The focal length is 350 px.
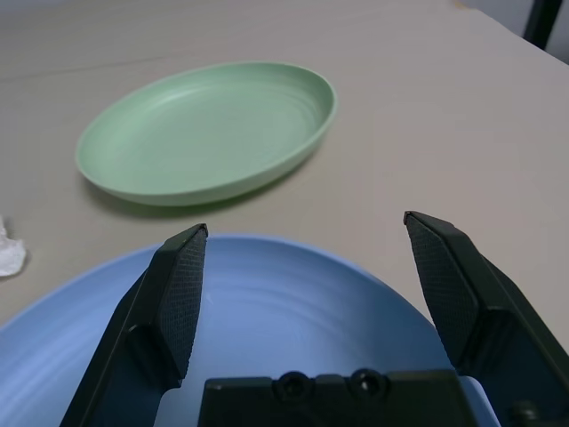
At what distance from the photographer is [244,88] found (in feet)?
0.953

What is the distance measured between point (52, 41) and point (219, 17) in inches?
10.19

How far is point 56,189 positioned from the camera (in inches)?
9.17

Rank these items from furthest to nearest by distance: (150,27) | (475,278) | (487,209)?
1. (150,27)
2. (487,209)
3. (475,278)

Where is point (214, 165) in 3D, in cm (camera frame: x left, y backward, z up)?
(4.2, -22.9, 3.2)

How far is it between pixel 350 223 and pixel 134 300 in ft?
0.379

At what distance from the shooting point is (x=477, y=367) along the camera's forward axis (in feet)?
0.278

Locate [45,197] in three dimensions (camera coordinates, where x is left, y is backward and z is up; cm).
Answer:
(15.3, -22.7, 1.1)

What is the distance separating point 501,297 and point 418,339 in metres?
0.057

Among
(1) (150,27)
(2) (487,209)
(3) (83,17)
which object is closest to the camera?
(2) (487,209)

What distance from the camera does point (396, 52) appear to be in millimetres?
327

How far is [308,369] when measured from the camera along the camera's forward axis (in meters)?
0.128

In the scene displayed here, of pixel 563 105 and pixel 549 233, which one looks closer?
pixel 549 233

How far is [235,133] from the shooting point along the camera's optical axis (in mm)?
251

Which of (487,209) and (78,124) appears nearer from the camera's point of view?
(487,209)

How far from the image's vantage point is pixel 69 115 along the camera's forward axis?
12.66 inches

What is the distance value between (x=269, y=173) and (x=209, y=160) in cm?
5.7

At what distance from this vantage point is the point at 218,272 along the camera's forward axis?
16.2 cm

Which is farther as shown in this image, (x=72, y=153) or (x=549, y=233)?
(x=72, y=153)

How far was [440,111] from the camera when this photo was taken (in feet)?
0.790

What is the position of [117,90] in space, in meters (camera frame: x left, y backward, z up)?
(0.163, -0.350, 0.124)

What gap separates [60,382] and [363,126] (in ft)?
0.711

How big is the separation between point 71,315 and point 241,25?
1.394 ft
